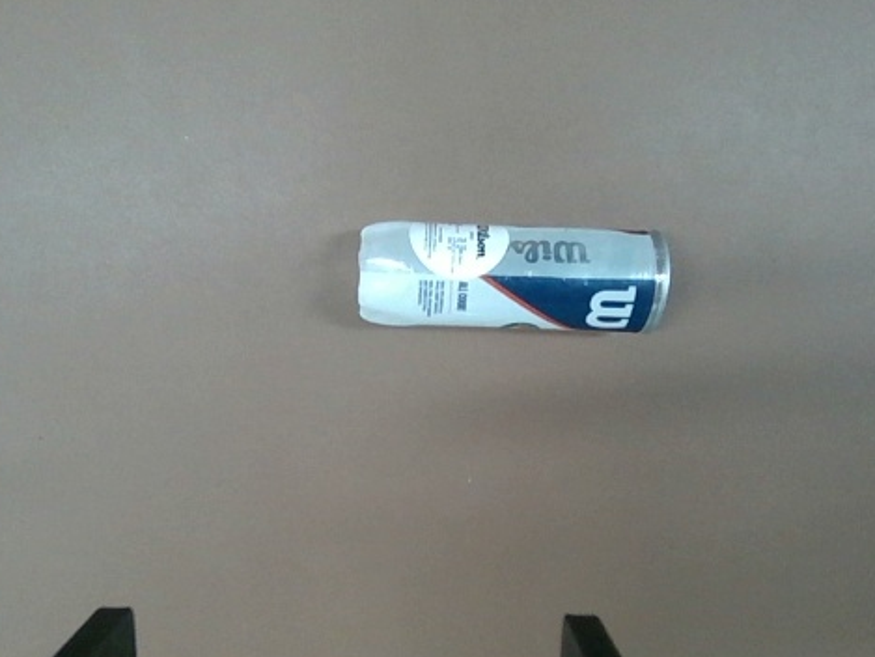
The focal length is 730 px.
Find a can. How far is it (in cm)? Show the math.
Pixel: (430, 273)
Endpoints: (360, 272), (668, 281)
Size in the image = √((668 - 360)² + (281 - 272)²) = 308 px
Physical size ≈ 21.3 cm
Depth = focal length · physical size / size in the image = 730 · 21.3 / 308 = 50.5 cm
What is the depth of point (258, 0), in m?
0.528
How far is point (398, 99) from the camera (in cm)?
54.3
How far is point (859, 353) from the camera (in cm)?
58.5
